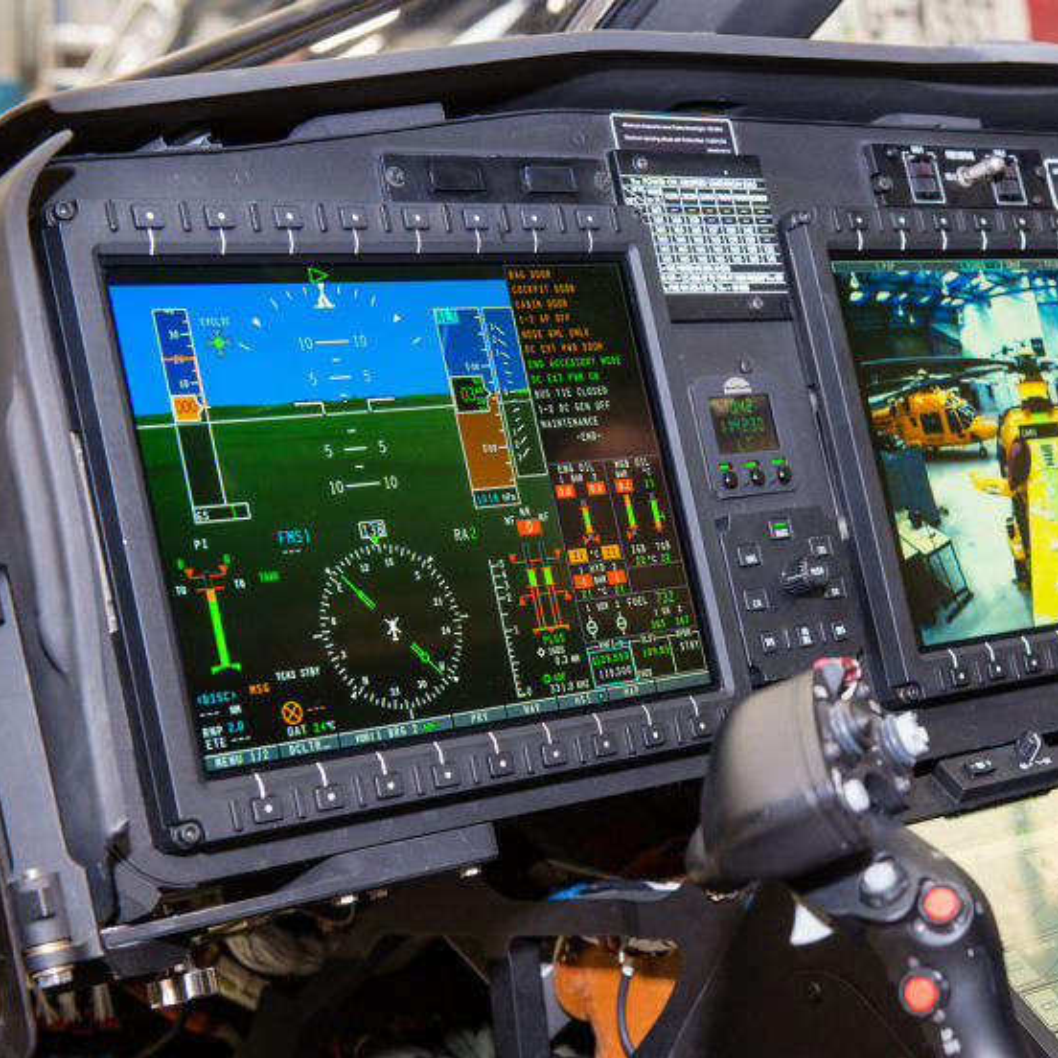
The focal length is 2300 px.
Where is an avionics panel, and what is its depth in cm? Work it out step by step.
Location: (401, 499)
Edges: (131, 401), (694, 602)
Size in the image = √((694 - 131)² + (602 - 401)²) = 598 px
Real size ≈ 25.8 cm
Depth = focal length · real size / size in the image = 2300 · 25.8 / 598 = 99.2 cm
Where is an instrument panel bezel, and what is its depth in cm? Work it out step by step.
Location: (144, 589)
Edges: (121, 209), (501, 790)
Size in the image = √((501 - 121)² + (790 - 209)²) = 694 px
Real size ≈ 27.9 cm
Depth = focal length · real size / size in the image = 2300 · 27.9 / 694 = 92.5 cm
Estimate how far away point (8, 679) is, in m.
0.926
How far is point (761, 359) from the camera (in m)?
1.153
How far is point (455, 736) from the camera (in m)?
0.983
